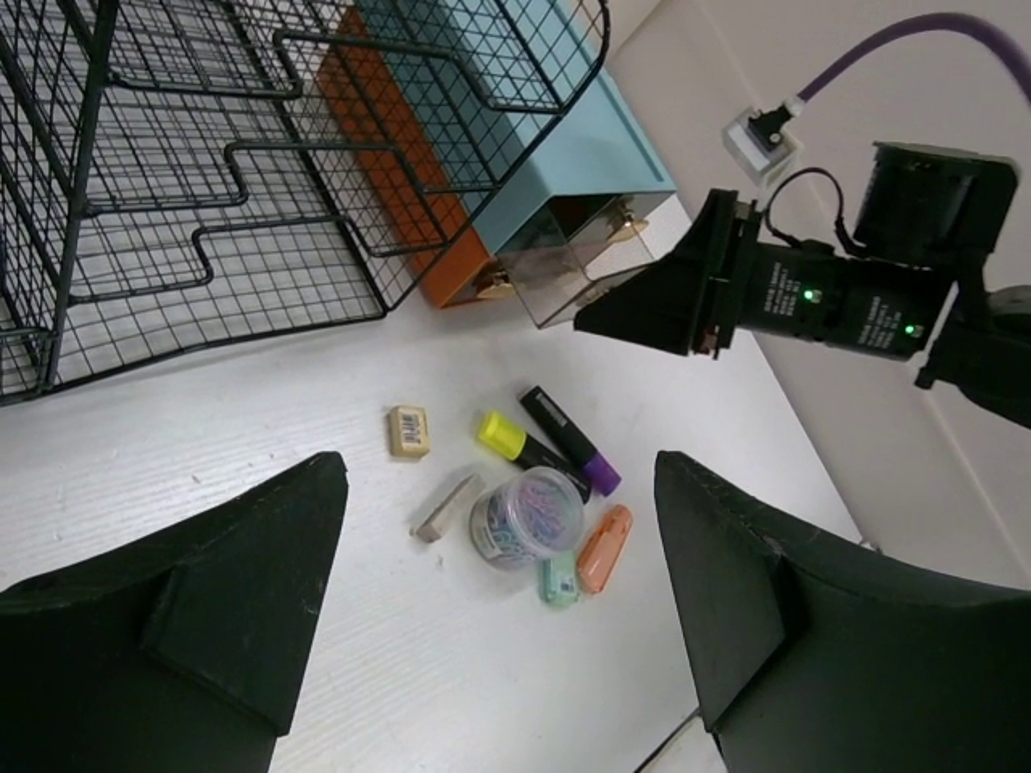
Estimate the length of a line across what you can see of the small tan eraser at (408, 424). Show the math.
Actual span ≈ 3.5 cm
Endpoints: (408, 406), (410, 455)
Span in pixels = √((410 − 408)² + (455 − 406)²) = 49 px
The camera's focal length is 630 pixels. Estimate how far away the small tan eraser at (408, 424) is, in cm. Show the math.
Depth = focal length × actual span ÷ span in pixels = 630 × 3.5 ÷ 49 = 45.0 cm
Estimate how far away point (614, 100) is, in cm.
50.8
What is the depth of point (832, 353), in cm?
75.8
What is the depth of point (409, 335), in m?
0.472
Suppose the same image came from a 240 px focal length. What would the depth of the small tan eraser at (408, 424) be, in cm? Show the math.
Depth = focal length × actual span ÷ span in pixels = 240 × 3.5 ÷ 49 = 17.1 cm
